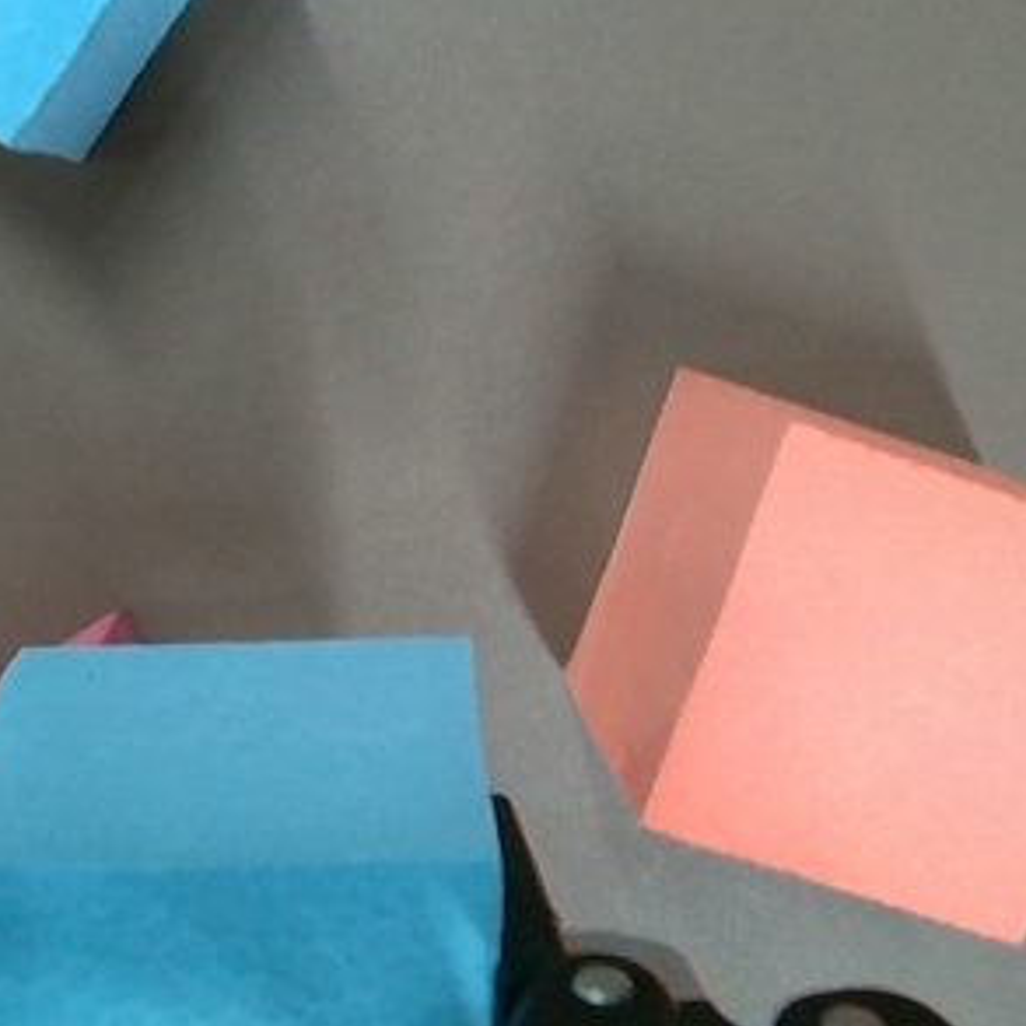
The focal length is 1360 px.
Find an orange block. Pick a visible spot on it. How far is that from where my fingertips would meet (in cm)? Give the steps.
Where the fingertips would meet: at (227, 909), depth ≈ 16.4 cm
Orange block: at (880, 646), depth ≈ 18.8 cm
Ahead = object depth − fingertip depth = 18.8 − 16.4 = 2.4 cm
Right of the fingertips ≈ 8.9 cm
Down from the fingertips ≈ -2.8 cm
Straight-line distance = √(ahead² + right² + down²) = √(2.4² + 8.9² + (-2.8)²) = 9.6 cm
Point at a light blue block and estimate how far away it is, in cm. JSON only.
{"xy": [190, 891], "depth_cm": 11.9}
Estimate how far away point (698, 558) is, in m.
0.204
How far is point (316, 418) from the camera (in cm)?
24.5
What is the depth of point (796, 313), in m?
0.242
